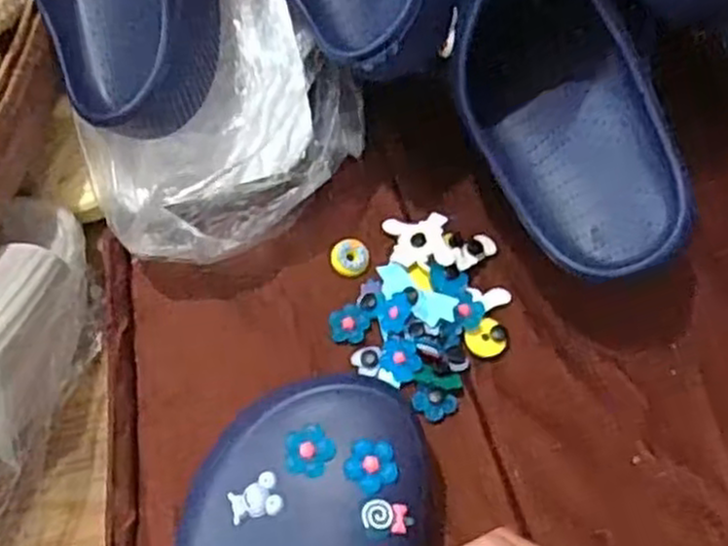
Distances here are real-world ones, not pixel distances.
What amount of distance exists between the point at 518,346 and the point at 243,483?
19.1cm

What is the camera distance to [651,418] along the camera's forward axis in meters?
0.451

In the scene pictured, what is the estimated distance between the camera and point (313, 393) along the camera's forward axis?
0.387 metres

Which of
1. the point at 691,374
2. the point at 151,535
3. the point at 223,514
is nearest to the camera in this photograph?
the point at 223,514

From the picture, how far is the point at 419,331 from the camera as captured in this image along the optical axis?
459 millimetres

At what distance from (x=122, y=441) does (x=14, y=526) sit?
0.070 m

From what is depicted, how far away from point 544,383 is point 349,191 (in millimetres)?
181

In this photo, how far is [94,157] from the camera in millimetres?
471

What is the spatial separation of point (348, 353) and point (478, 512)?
0.384ft

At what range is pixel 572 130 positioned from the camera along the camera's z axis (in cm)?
45.0

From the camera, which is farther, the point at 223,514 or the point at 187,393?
the point at 187,393

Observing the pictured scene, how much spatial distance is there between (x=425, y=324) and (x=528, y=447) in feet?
0.298

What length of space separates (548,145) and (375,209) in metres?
0.123

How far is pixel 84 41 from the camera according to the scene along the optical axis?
466 mm

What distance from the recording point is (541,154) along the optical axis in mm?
456

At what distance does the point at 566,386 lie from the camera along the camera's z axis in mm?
459

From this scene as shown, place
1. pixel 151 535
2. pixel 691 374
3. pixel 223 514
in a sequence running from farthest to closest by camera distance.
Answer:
pixel 691 374
pixel 151 535
pixel 223 514

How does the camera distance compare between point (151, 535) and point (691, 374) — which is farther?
point (691, 374)

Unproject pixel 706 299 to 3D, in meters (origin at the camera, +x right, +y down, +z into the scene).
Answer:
(0.215, 0.016, 0.490)

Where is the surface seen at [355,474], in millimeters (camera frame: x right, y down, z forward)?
(-4, 94, 364)

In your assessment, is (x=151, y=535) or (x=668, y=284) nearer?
(x=151, y=535)

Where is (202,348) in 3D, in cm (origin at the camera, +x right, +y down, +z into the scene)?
(-10.0, 4.7, 48.0)

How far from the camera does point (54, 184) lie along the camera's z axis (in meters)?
0.501
